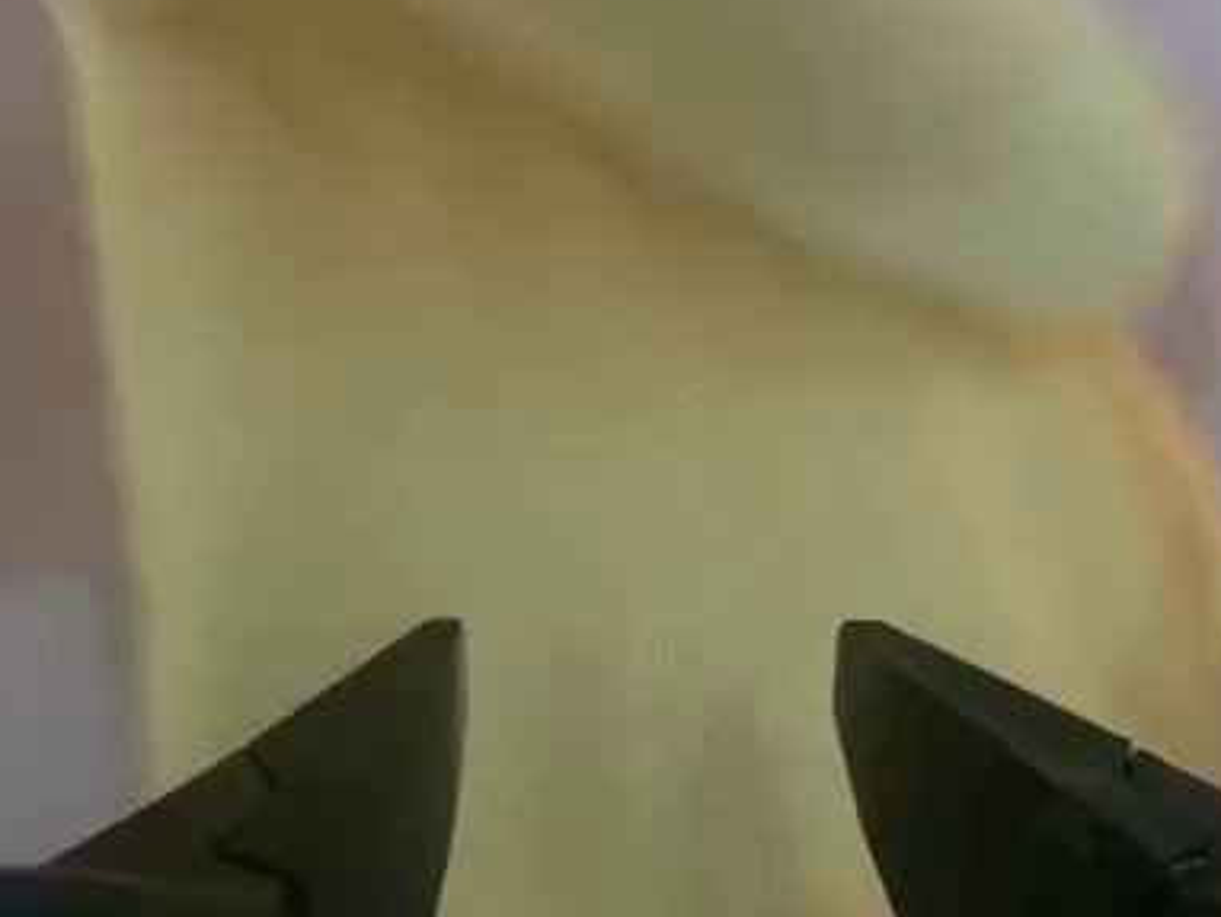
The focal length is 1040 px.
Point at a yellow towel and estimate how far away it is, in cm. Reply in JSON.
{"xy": [532, 404], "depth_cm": 13.8}
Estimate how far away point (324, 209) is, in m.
0.144
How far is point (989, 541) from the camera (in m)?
0.144
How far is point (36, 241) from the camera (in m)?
0.136
